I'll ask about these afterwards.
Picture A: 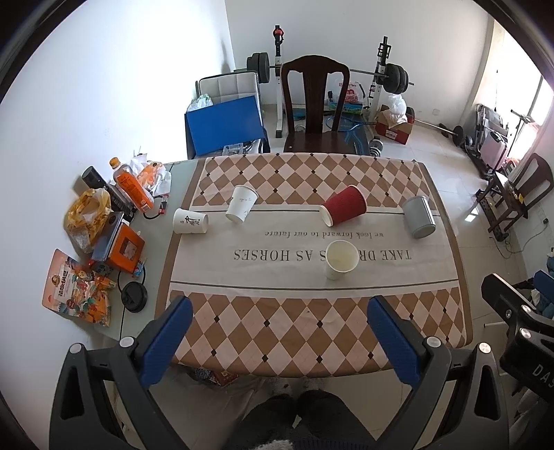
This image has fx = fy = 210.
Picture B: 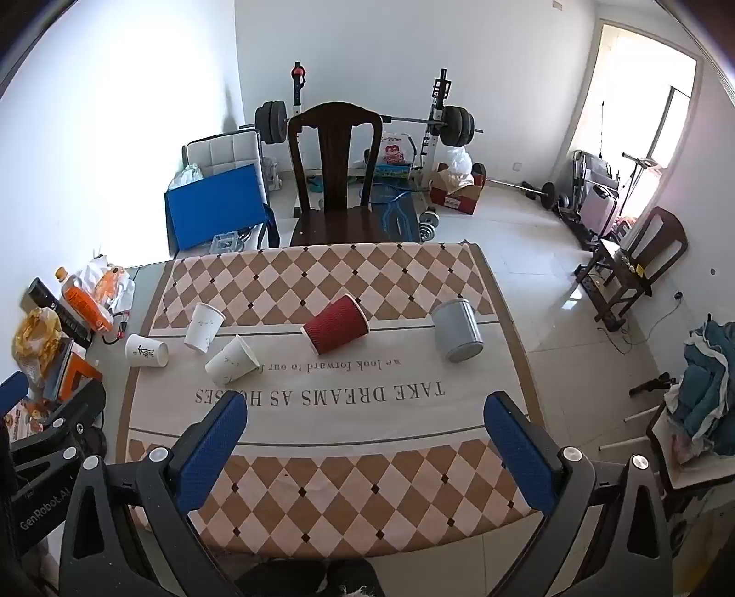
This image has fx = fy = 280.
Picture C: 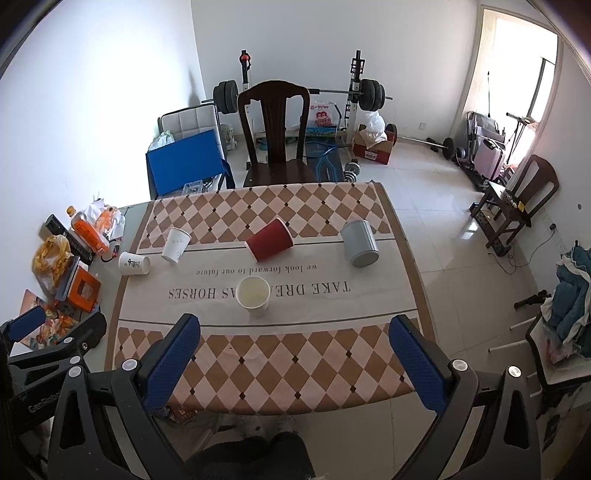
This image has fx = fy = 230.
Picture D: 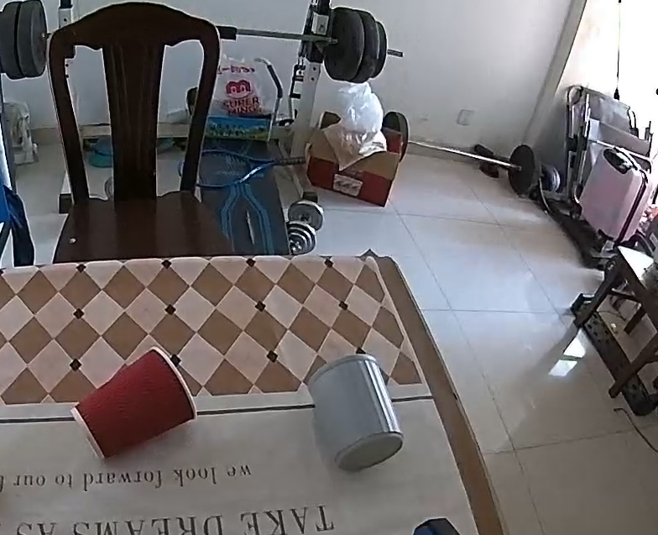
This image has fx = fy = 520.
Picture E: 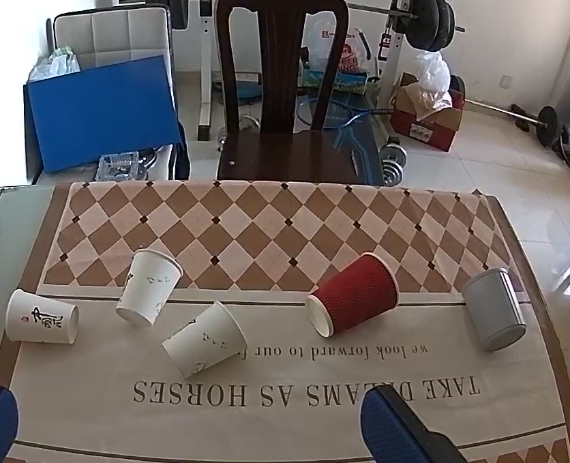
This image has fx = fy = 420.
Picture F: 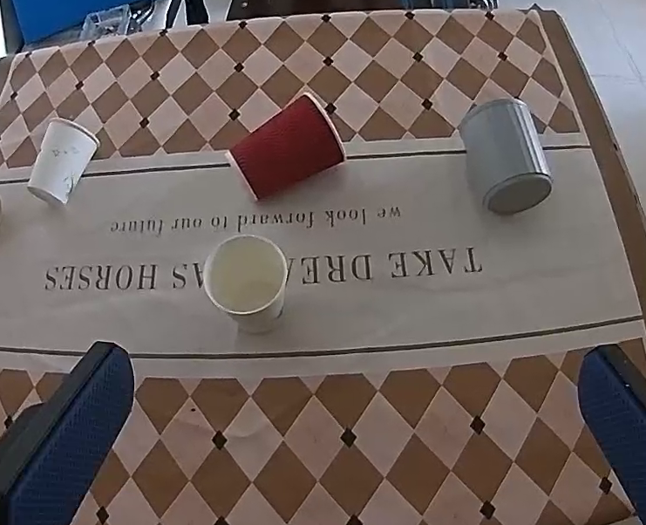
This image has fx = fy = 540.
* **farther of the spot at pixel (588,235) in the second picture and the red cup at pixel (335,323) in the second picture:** The spot at pixel (588,235) in the second picture.
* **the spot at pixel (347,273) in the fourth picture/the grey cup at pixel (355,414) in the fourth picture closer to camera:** The grey cup at pixel (355,414) in the fourth picture.
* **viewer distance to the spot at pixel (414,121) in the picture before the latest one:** 219.3 cm.
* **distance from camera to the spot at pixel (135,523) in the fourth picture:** 42.7 cm.
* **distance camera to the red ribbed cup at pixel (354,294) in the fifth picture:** 53.4 cm.
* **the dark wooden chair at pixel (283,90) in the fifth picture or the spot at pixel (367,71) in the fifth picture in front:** The dark wooden chair at pixel (283,90) in the fifth picture.
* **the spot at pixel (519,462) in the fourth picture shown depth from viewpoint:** 148.3 cm.
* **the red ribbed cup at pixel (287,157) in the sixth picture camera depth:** 53.9 cm.
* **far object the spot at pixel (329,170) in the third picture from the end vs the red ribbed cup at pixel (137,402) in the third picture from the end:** The spot at pixel (329,170) in the third picture from the end.
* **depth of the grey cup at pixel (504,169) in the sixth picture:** 51.2 cm.
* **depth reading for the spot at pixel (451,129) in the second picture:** 159.7 cm.
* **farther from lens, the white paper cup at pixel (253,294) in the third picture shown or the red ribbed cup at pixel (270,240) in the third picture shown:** The red ribbed cup.
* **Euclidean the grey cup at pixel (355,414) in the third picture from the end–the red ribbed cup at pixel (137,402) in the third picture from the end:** 21.9 cm.
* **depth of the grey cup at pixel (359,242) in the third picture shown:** 55.1 cm.
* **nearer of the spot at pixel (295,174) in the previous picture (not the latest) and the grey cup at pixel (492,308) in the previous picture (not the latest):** The grey cup at pixel (492,308) in the previous picture (not the latest).
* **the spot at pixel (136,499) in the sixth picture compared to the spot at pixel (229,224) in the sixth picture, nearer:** The spot at pixel (136,499) in the sixth picture.
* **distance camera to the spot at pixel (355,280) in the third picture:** 56.8 cm.
